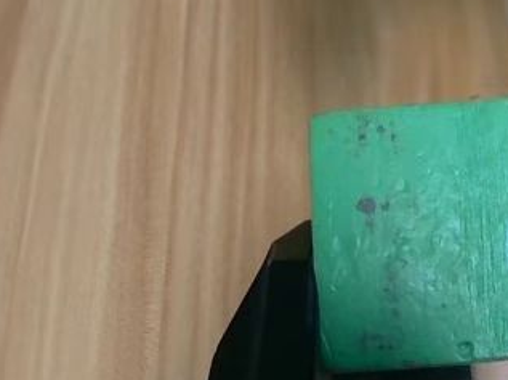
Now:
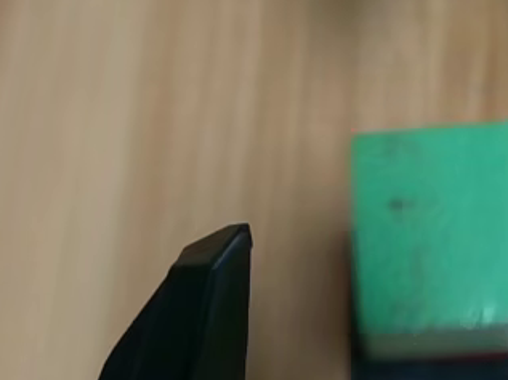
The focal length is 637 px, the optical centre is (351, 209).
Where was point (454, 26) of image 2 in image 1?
[400, 52]
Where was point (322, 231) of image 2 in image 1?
hidden
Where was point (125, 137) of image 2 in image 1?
[115, 173]
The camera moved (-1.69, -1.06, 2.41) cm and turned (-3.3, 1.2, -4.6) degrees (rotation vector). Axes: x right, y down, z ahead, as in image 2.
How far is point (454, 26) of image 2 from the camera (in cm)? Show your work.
In image 1: (400, 52)
Lens distortion: small
With the camera's turn undone = (400, 52) rotated by (3.3, -1.2, 4.6) degrees = (401, 17)
Parallax in x = 401 − 454 = -53 px
Pixels from centre = 401 − 351 = 50 px
Depth = (focal length × move right − pixels from centre × move ahead) / parallax = (637 × (-1.69) − 50 × 2.41) / (-53) = (-1076.53 − 120.5) / (-53) = -1197.03 / (-53) = 22.6 cm
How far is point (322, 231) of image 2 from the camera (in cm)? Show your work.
In image 1: hidden, so can't triangulate
Estimated depth ≈ 20.6 cm
